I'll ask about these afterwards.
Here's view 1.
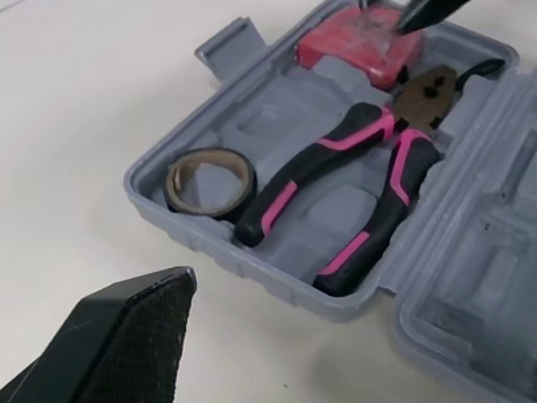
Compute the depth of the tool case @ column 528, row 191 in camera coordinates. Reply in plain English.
The distance from the camera to the tool case @ column 528, row 191 is 22.6 cm.
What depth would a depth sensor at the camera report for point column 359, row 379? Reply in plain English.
The distance from the camera to point column 359, row 379 comes out to 18.9 cm.
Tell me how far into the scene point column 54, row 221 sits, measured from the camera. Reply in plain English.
The depth of point column 54, row 221 is 24.4 cm.
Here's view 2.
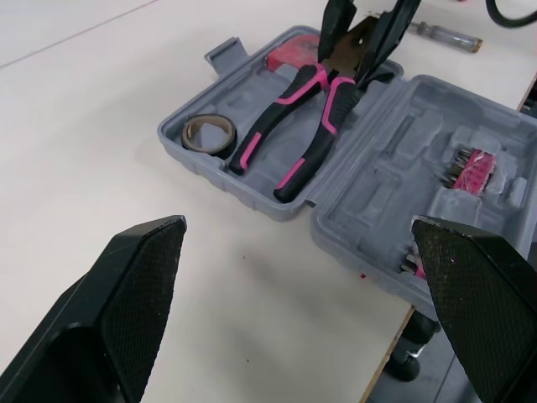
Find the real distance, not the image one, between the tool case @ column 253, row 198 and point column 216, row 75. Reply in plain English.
The straight-line distance between the tool case @ column 253, row 198 and point column 216, row 75 is 15.5 cm.
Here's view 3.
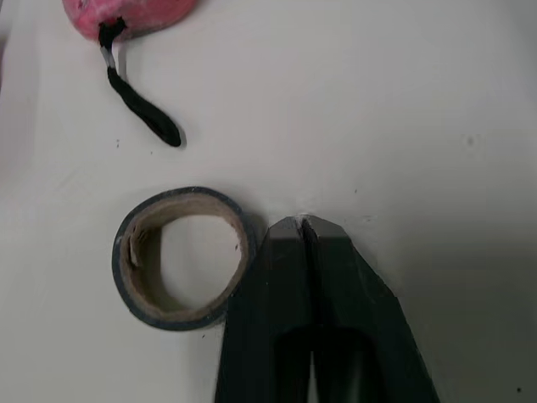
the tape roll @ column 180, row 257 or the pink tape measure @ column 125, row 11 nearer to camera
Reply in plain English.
When the tape roll @ column 180, row 257 and the pink tape measure @ column 125, row 11 are compared by distance to the camera, the closer is the tape roll.
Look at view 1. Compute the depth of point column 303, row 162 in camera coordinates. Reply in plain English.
Seen from the camera, point column 303, row 162 lies at a depth of 23.8 cm.
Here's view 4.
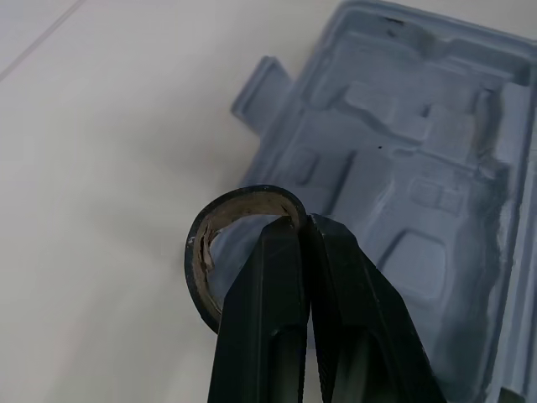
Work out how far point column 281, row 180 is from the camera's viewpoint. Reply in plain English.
Seen from the camera, point column 281, row 180 lies at a depth of 16.1 cm.
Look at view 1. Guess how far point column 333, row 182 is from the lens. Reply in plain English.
By my estimate, point column 333, row 182 is 24.6 cm from the camera.
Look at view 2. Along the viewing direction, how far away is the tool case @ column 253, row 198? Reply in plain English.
The depth of the tool case @ column 253, row 198 is 20.7 cm.
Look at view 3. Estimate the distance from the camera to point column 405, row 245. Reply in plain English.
The depth of point column 405, row 245 is 9.9 cm.
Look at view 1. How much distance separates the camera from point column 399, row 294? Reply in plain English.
By my estimate, point column 399, row 294 is 19.1 cm from the camera.
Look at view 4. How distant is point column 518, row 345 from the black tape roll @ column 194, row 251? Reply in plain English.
The distance separating the black tape roll @ column 194, row 251 and point column 518, row 345 is roughly 12.2 cm.
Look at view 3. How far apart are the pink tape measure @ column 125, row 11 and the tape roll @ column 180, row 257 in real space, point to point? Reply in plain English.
The vector from the pink tape measure @ column 125, row 11 to the tape roll @ column 180, row 257 has a length of 10.1 cm.
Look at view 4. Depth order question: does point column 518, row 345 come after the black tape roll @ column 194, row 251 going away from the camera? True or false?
true
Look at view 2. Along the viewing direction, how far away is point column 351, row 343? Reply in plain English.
The picture puts point column 351, row 343 at a depth of 17.5 cm.
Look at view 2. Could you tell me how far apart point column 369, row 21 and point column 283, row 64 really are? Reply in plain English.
Point column 369, row 21 and point column 283, row 64 sit about 7.8 cm from each other.
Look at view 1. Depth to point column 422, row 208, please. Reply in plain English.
Along the camera's viewing axis, point column 422, row 208 is 21.9 cm out.
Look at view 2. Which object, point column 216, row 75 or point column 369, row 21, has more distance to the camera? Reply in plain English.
Of point column 216, row 75 and point column 369, row 21, the one sitting further away is point column 216, row 75.
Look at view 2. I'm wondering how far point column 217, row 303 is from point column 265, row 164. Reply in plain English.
As the crow flies, point column 265, row 164 to point column 217, row 303 is 10.1 cm.
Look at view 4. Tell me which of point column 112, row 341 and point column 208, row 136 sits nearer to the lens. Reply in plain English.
Comparing point column 112, row 341 and point column 208, row 136, the smaller distance from the camera belongs to point column 112, row 341.
